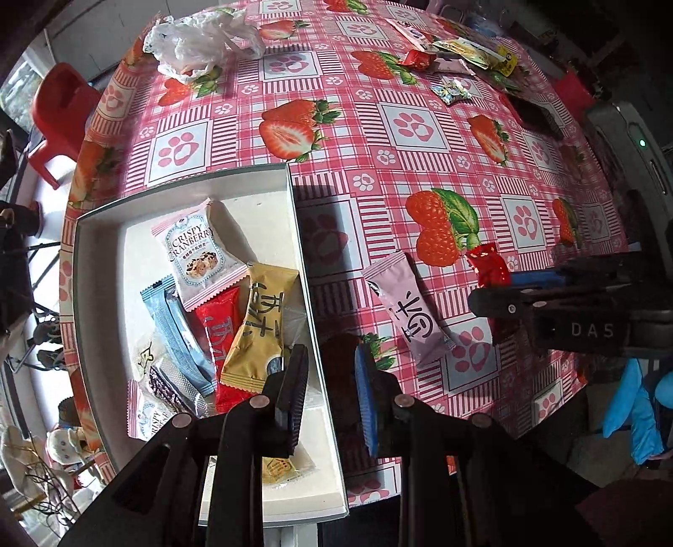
Between the point at x=366, y=90 and the point at x=408, y=327, the one that comes first in depth is the point at x=408, y=327.
The camera is separated from the point at x=418, y=296 by 19.3cm.
The camera sees the point at x=282, y=96 at a depth of 22.0cm.
Between the point at x=282, y=96 and the point at x=375, y=205, the distance is 16.2cm.
Taking depth into account, the point at x=478, y=315 and the point at x=418, y=296 are 5.3cm apart.
Checking the point at x=478, y=315 against the point at x=375, y=205, the one with less depth is the point at x=478, y=315.
Measured point to point, the point at x=366, y=90 and the point at x=408, y=327 are 26.0cm apart.
The distance from the camera to the point at x=428, y=106 is 24.3cm.
